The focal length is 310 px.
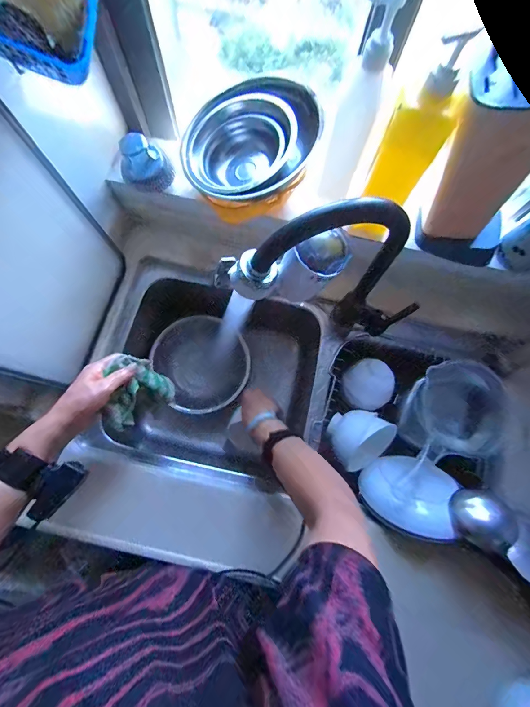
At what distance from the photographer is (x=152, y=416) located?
0.74 meters

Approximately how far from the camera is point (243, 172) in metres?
0.54

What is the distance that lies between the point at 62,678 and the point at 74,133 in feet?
2.44

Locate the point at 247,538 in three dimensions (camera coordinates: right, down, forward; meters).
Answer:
(-0.028, 0.295, 0.499)

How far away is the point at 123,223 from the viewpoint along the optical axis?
0.59 meters

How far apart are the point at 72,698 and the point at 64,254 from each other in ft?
1.53

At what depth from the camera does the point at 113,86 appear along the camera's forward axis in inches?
21.42

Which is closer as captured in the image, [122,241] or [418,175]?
[418,175]

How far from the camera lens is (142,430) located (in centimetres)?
73.3

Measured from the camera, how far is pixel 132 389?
0.46 metres

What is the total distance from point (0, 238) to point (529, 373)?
77.6 cm

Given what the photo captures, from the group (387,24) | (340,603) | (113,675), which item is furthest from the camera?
(387,24)

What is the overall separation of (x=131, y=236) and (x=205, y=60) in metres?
0.49

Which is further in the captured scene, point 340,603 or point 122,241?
point 122,241

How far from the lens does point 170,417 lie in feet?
2.45

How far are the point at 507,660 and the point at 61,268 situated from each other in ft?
3.02

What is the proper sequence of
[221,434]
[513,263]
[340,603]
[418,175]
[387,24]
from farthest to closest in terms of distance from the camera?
[221,434] → [513,263] → [418,175] → [387,24] → [340,603]

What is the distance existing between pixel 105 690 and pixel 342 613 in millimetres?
158

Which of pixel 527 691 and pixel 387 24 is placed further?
pixel 527 691

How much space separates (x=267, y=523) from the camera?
0.50 metres

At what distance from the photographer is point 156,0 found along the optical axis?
0.62 m

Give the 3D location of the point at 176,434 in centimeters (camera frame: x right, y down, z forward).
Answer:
(-20.8, 19.1, 73.7)

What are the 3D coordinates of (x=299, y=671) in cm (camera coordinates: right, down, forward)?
(2.2, 19.9, 19.6)
